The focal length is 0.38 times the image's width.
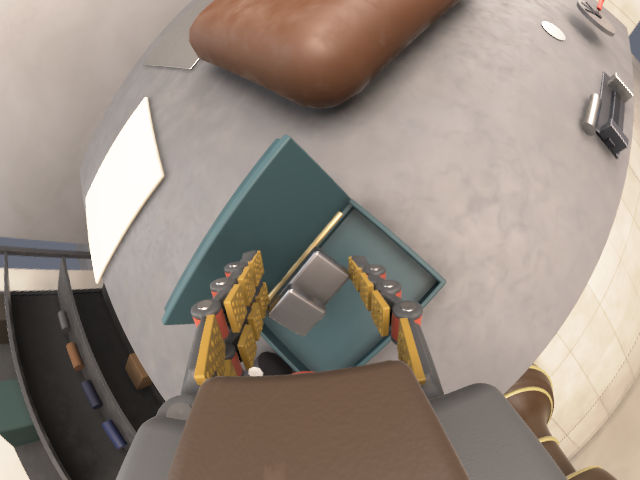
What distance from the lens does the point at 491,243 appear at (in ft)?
0.774

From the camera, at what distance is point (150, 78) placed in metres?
0.518

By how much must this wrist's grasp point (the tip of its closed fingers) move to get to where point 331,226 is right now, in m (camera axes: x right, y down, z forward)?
(0.022, -0.046, 0.109)

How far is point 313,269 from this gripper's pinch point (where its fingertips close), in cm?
1.1

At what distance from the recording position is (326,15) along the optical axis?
0.576ft

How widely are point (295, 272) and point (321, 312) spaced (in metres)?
0.035

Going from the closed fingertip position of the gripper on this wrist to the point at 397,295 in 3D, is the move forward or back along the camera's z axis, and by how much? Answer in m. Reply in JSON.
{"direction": "back", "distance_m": 0.040}

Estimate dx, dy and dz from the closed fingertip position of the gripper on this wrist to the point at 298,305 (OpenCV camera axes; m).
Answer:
(-0.006, 0.016, -0.002)

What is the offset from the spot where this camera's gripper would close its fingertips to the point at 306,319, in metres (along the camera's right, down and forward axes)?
(-0.001, 0.027, 0.002)

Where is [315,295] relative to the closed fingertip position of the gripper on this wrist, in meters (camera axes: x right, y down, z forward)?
(0.005, 0.011, 0.009)

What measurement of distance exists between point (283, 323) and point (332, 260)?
5.8 cm

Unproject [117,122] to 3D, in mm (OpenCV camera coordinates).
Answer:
(-713, -413, 564)

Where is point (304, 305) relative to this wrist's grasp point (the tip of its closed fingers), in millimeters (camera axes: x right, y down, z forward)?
(-2, 16, -1)

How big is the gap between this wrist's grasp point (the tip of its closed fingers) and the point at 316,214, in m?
0.098

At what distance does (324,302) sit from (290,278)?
31 millimetres

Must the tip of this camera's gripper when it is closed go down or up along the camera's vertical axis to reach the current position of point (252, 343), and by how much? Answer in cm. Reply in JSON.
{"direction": "down", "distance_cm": 2.7}

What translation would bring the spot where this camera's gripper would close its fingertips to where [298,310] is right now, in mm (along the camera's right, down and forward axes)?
(-7, 20, -1)

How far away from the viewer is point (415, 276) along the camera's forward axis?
256mm

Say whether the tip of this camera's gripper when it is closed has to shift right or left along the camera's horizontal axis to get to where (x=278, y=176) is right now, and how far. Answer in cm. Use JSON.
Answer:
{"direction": "left", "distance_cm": 2.3}

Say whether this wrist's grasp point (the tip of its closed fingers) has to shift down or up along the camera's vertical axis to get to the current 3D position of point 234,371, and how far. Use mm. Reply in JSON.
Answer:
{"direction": "down", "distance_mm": 31}
